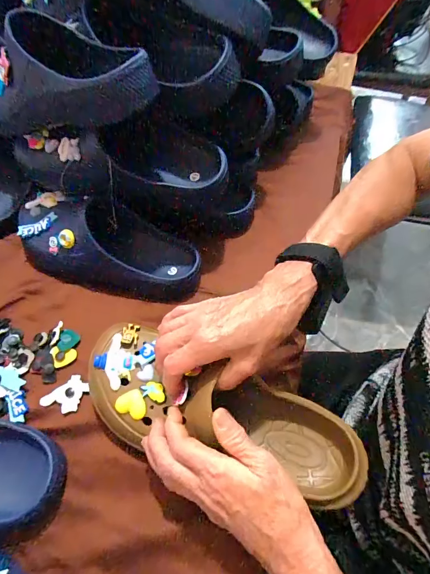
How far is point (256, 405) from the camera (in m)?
0.281
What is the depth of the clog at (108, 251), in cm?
46.3
